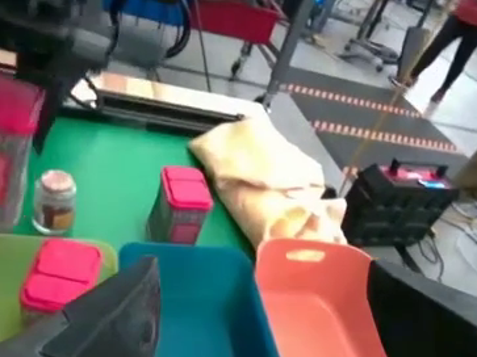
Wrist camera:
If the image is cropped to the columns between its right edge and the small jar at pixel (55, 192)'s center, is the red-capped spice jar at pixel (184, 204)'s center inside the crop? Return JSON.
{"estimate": "yes"}
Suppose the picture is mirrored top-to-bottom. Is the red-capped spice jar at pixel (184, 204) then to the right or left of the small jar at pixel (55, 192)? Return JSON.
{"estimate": "right"}
